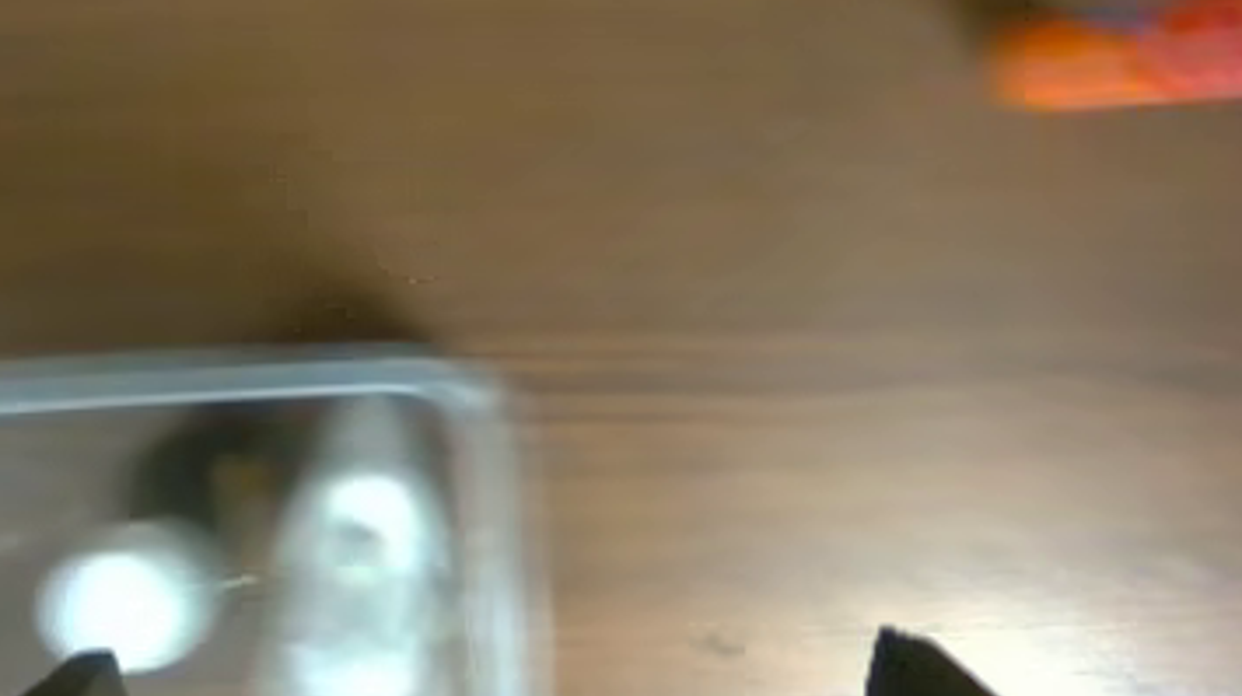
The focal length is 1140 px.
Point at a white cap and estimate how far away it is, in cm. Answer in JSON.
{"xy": [127, 596], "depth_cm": 24.8}
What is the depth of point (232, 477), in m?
0.365
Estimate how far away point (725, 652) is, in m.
0.376
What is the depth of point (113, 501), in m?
0.365
